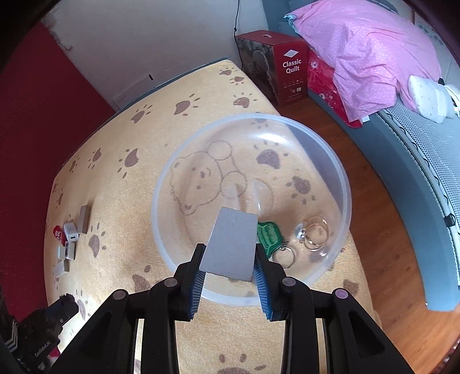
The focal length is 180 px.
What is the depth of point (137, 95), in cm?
120.4
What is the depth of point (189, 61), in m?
1.106
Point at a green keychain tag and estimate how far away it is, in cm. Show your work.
Pixel: (269, 234)
Edge pixels: (262, 222), (276, 249)
Apparent span = sqrt((276 - 262)**2 + (249 - 222)**2) = 30 px
Actual span ~ 3.0 cm
Depth = focal length * actual span / apparent span = 180 * 3.0 / 30 = 18.0 cm
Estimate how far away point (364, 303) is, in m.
0.133
